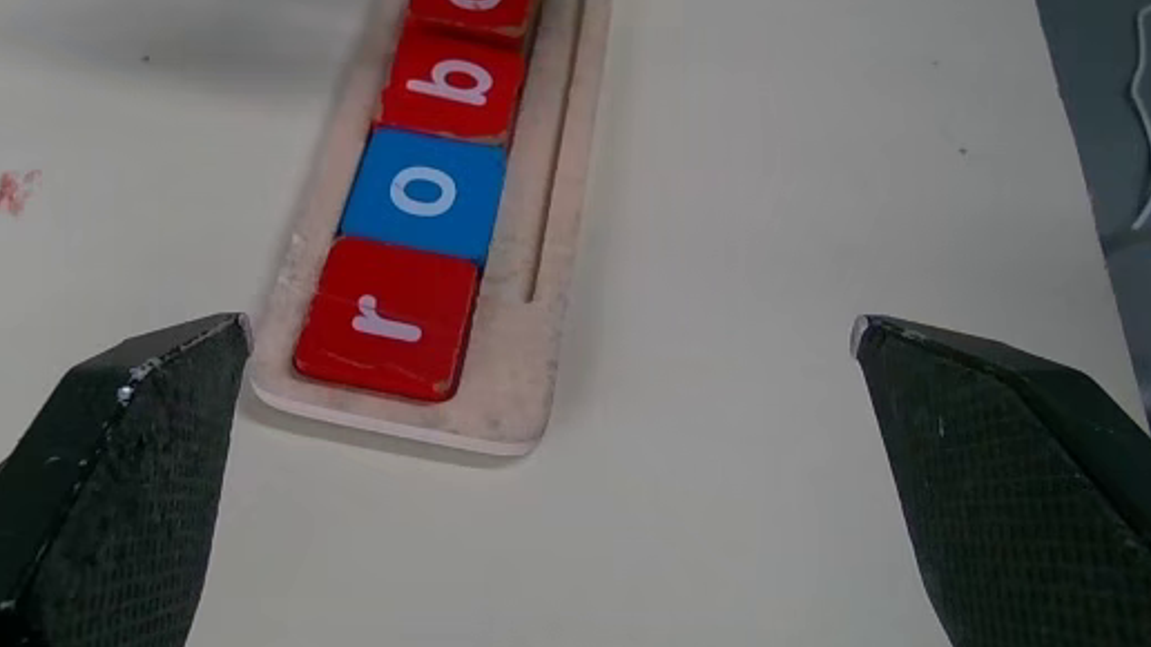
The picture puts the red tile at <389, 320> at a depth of 0.172 meters.
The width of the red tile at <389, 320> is 0.031 meters.
